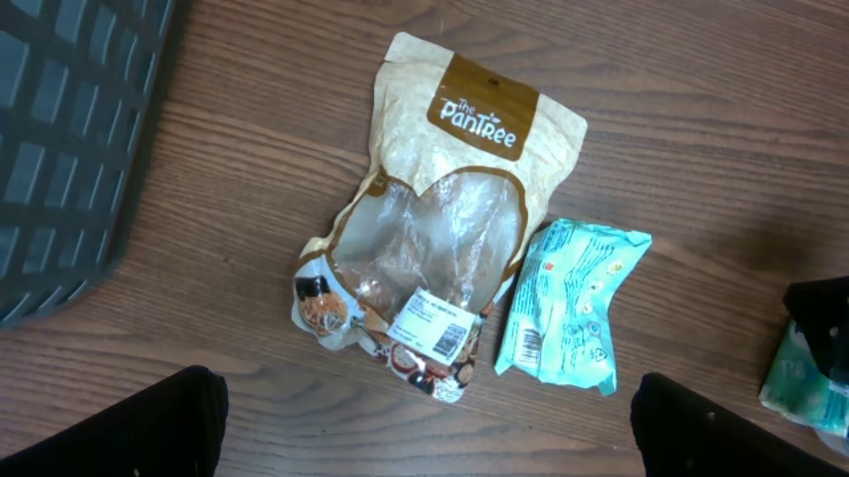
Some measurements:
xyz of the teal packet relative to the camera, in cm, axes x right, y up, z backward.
(9.9, -4.6, -29.1)
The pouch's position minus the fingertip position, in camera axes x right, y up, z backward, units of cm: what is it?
(1.3, 4.2, -18.5)
